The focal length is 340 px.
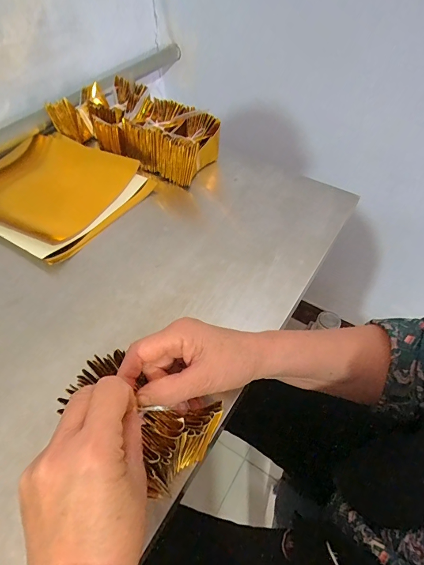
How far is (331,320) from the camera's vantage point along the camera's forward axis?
3.213ft

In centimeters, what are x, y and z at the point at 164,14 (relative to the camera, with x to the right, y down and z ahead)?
(-10.7, -59.9, 77.1)

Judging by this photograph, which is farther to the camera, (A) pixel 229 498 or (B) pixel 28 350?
(A) pixel 229 498

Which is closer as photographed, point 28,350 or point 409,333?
point 409,333

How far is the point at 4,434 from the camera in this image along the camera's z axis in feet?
1.096

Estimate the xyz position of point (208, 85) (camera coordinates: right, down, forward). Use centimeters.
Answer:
(-0.9, -48.5, 84.8)

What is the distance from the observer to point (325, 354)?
32.1 centimetres

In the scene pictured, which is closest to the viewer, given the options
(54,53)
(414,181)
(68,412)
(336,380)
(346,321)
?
(68,412)

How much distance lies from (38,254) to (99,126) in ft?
0.779

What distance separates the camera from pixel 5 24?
21.70 inches

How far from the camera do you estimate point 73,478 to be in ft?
0.617

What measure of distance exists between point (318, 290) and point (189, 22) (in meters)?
0.784

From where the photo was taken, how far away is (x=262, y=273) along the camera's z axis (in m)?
0.454

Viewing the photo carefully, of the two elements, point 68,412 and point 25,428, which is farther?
point 25,428

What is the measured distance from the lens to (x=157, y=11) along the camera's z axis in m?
0.769

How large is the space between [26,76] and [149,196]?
12.90 inches

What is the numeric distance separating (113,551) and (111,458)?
46 mm

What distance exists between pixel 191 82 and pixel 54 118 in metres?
0.410

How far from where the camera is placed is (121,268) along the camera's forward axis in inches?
17.86

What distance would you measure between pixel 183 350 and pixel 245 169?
39.2 cm

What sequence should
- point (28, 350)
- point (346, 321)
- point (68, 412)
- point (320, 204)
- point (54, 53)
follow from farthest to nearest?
point (346, 321)
point (54, 53)
point (320, 204)
point (28, 350)
point (68, 412)

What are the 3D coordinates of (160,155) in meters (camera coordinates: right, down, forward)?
(-0.081, -0.200, 0.542)

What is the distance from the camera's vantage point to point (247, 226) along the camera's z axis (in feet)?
1.667
